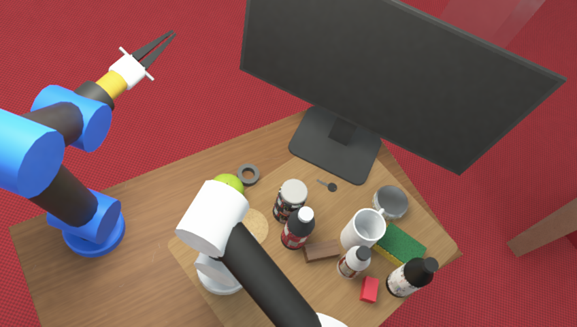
Query: Estimate how far the sponge at pixel (398, 246) lies from the bottle at pixel (411, 276) in the physical scene. Roughly is fine.
Result: Around 13 centimetres.
Query: How far is the sponge at pixel (398, 246) from me, looking through this camera? Roughly is fine.
Result: Around 105 centimetres.
Query: For the bottle at pixel (411, 276) and pixel (380, 191), which is farther from the camera?
Result: Pixel (380, 191).
Query: distance from camera to the block at pixel (369, 289)? Roughly is fine.
Result: Around 101 centimetres.
Query: Is pixel (292, 205) more remote from the camera than pixel (303, 136)?
Result: No.
Query: At what distance from the camera does pixel (260, 73) appear? Roughly is fine.
Result: Around 109 centimetres.
Query: the depth at pixel (456, 234)? Roughly is fine.
Result: Around 208 centimetres.
Query: Which is the far one, pixel (307, 82) or pixel (413, 167)?
Result: Pixel (413, 167).
